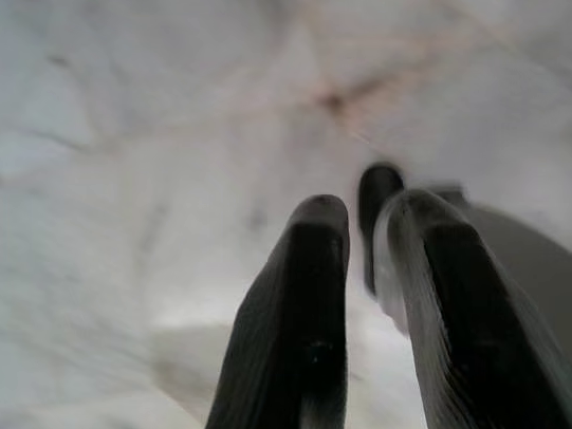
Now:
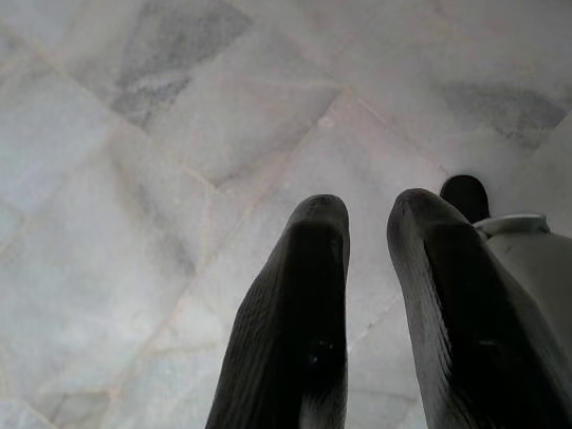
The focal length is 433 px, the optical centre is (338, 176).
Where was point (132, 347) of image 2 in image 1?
[138, 336]
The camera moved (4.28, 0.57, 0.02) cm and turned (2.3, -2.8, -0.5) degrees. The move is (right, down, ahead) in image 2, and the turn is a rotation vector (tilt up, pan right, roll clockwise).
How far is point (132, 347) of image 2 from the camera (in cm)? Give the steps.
Same point in image 1: (138, 336)
Lens distortion: small
With the camera's turn undone = (138, 336) rotated by (-2.3, 2.8, 0.5) degrees = (159, 351)
Parallax in x = 159 − 132 = 27 px
Pixels from centre = 159 − 338 = -179 px
Depth = (focal length × move right − pixels from centre × move ahead) / parallax = (433 × 4.28 − (-179) × 0.02) / 27 = (1853.24 − (-3.58)) / 27 = 1856.82 / 27 = 68.8 cm
